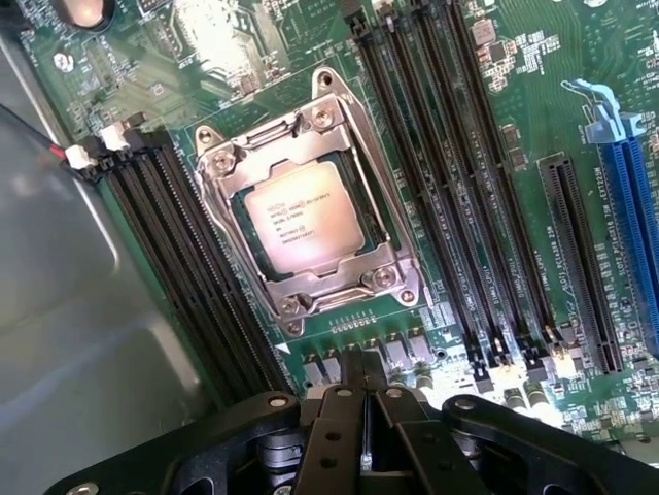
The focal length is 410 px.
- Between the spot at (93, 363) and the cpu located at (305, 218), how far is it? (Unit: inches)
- Roughly 4.2 in
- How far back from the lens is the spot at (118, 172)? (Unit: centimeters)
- Roughly 18.2 cm
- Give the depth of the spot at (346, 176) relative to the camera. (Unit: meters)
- Roughly 0.160 m
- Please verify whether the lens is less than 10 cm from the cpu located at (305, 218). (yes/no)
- No
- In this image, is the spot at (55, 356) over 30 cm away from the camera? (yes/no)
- No
